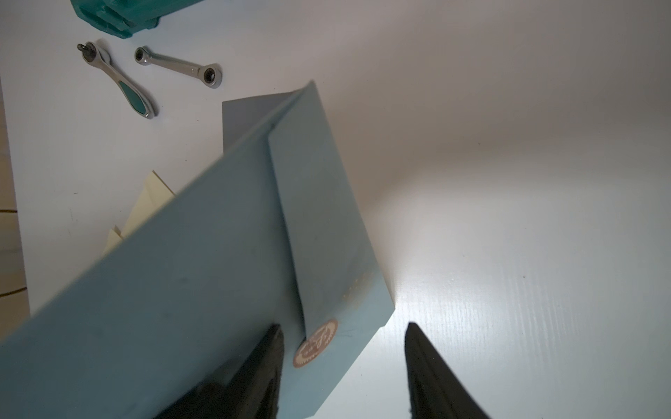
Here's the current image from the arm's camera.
Question: What planar move lines the claw up with the blue envelope at pixel (217, 271), no forward motion? I need it in centimeters.
Answer: left 3.6 cm; up 4.2 cm

Question: The round sticker at pixel (315, 343) relative to the end effector axis, up/down, as seen from the wrist camera? I need it in centimeters.
Answer: down 3.4 cm

Question: To grab the round sticker at pixel (315, 343), do I steer left or right?
Answer: left

Question: Tell me how much farther the gripper must advance to line up with the round sticker at pixel (315, 343). I need it in centimeters.
Answer: approx. 2.2 cm

